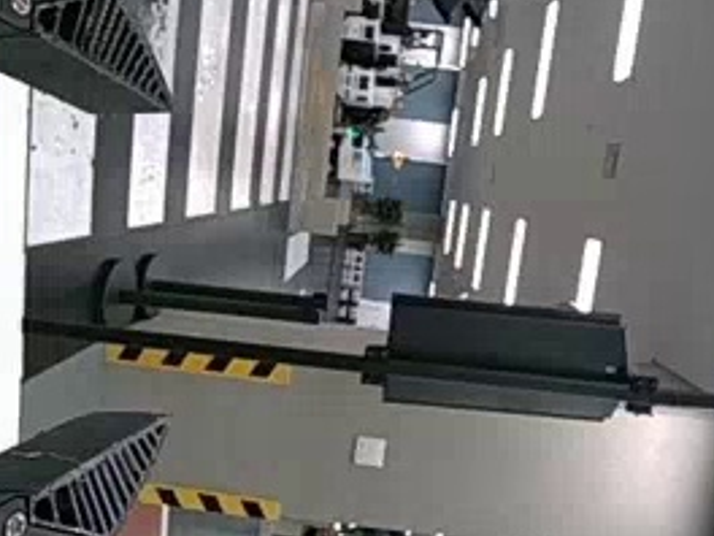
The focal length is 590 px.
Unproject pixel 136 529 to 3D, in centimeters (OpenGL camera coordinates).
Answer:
(-118.3, -140.7, -318.5)

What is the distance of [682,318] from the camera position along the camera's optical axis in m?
2.967

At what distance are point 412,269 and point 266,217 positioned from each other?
6695 mm

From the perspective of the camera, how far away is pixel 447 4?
6620mm

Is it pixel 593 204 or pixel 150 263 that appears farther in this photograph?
pixel 593 204

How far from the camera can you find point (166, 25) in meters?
2.691

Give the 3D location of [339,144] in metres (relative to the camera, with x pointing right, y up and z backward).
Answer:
(-0.274, 1.990, -9.447)

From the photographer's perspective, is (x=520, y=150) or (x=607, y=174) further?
(x=520, y=150)

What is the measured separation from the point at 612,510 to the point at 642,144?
7.732ft

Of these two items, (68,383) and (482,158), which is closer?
(68,383)

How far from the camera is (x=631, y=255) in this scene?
3.707m

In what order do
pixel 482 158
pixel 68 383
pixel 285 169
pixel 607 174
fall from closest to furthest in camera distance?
1. pixel 68 383
2. pixel 607 174
3. pixel 285 169
4. pixel 482 158

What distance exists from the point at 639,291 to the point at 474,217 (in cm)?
586.2

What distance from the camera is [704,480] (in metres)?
2.431

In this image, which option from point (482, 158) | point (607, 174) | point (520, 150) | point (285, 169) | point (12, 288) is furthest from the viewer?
point (482, 158)

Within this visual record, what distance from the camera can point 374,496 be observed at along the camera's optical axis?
99.18 inches

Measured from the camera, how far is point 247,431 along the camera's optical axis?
251.4 centimetres

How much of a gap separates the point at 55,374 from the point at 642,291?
10.237 feet

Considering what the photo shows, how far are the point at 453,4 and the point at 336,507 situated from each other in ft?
19.275

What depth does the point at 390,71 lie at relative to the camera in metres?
9.801

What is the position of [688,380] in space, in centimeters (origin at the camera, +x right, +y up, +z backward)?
(164.1, -55.6, -283.1)

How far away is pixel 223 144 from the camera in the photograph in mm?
3846

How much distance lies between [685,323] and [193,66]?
2888 millimetres
